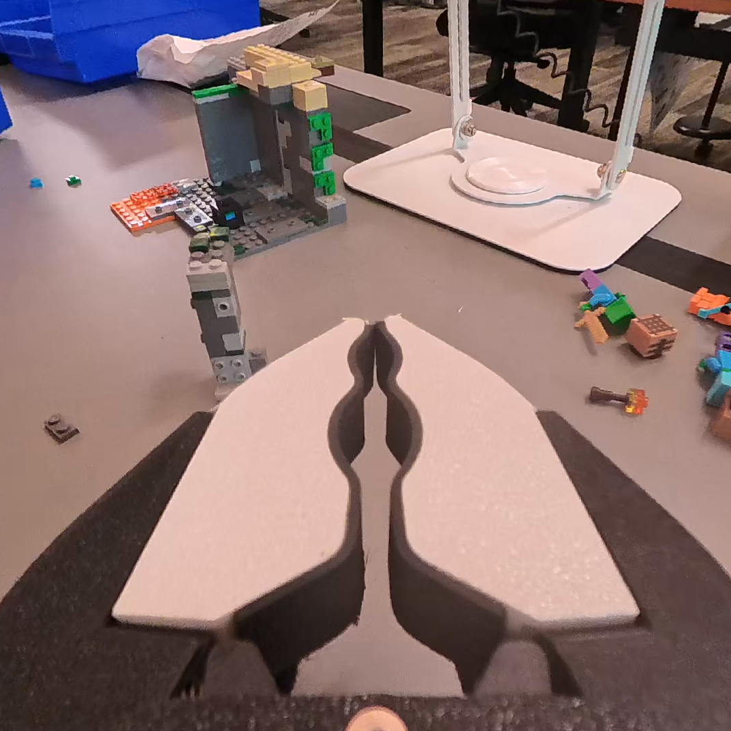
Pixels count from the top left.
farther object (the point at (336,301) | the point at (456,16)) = the point at (456,16)
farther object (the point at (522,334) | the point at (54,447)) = the point at (522,334)
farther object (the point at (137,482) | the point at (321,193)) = the point at (321,193)
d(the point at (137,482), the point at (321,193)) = 33.5 centimeters
